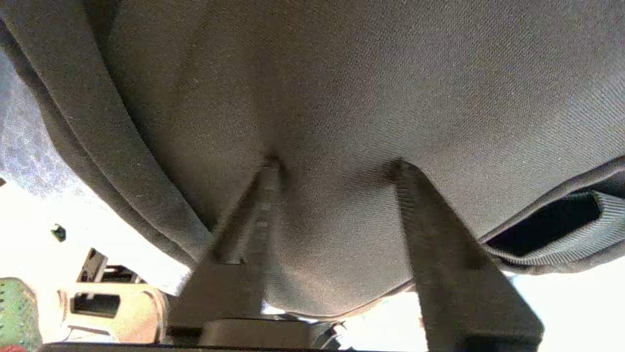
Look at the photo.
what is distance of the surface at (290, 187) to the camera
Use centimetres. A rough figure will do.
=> Approximately 14 cm.
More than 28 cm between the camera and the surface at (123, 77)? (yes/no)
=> no
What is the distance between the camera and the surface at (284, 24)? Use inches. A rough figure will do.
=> Looks like 4 in.
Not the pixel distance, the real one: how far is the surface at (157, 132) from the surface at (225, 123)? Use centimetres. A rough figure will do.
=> 3 cm or so.
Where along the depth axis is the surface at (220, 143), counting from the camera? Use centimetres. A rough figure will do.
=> Around 13 cm.
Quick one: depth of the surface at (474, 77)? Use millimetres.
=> About 112 mm from the camera.
